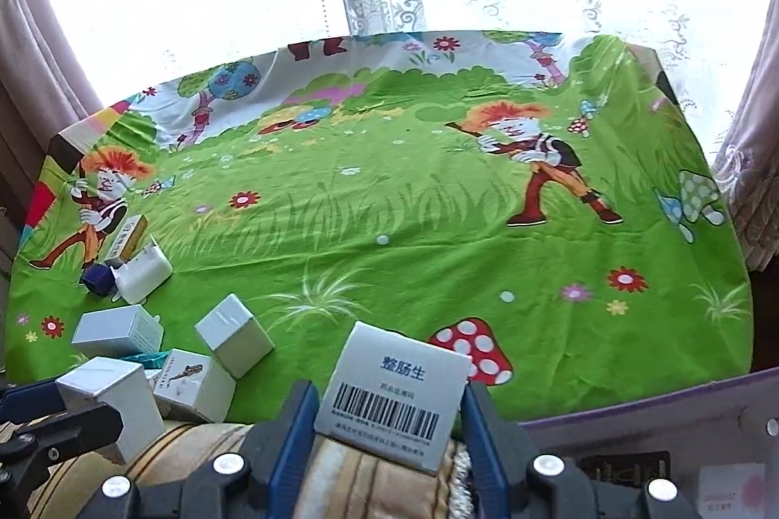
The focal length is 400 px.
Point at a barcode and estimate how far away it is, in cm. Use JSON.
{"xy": [392, 407], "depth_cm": 11.4}
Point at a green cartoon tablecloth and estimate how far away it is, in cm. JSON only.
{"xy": [417, 245], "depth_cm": 34.7}
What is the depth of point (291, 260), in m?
0.36
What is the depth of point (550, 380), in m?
0.25
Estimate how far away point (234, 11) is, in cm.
61.3
